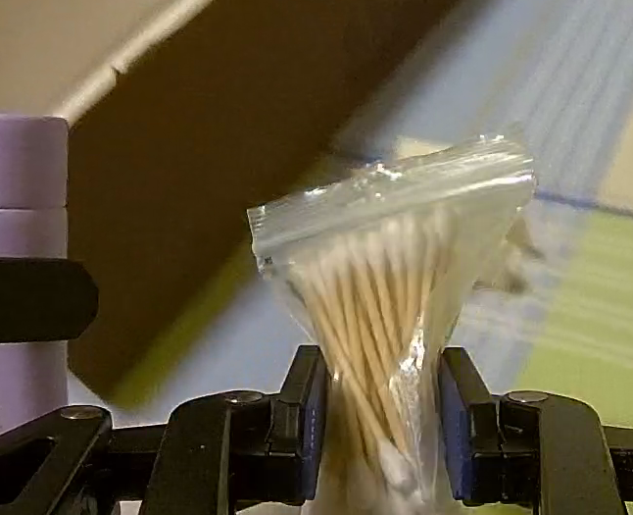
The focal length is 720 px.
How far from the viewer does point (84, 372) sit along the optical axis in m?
0.318

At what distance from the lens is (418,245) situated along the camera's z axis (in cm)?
13.9

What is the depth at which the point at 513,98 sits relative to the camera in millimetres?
377

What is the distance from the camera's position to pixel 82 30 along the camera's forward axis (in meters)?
0.513

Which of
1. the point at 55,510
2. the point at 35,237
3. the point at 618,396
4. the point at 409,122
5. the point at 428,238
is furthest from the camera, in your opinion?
the point at 409,122

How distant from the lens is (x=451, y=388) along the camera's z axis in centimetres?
11.5

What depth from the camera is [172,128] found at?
12.24 inches

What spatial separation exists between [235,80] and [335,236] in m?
0.201

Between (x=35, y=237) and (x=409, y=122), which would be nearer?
(x=35, y=237)

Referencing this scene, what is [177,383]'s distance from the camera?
0.329 meters

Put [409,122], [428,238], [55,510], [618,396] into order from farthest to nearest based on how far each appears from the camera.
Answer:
[409,122] → [618,396] → [428,238] → [55,510]

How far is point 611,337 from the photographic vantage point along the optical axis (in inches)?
10.85

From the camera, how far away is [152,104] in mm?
297

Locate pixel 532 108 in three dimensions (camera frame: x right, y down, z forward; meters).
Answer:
(0.113, -0.078, 0.368)

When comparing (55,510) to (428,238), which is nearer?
(55,510)

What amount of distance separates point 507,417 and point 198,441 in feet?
0.140

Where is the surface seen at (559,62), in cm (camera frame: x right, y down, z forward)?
(13.5, -10.8, 38.3)

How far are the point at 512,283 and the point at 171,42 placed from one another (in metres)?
0.177

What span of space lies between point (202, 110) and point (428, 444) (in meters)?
0.230

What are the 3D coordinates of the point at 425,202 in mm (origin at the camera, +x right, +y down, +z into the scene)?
(22, -11, 144)

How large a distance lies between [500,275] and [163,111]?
16.1cm

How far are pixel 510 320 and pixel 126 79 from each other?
18.5cm
